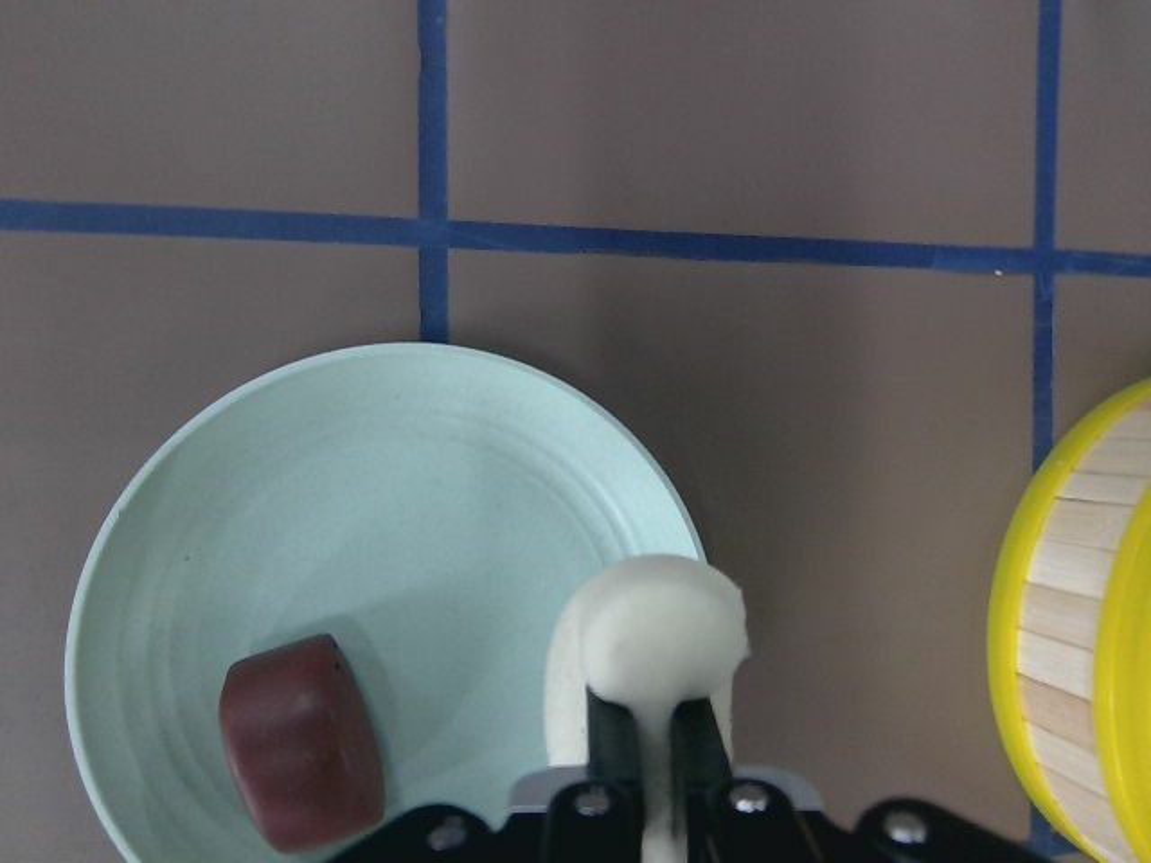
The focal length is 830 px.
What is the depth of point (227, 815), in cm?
26.6
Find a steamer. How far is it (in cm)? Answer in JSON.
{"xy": [1069, 628], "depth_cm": 28.5}
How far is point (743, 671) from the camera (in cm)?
30.9
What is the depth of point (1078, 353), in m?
0.340
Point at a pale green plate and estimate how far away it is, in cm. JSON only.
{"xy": [409, 502], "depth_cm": 28.3}
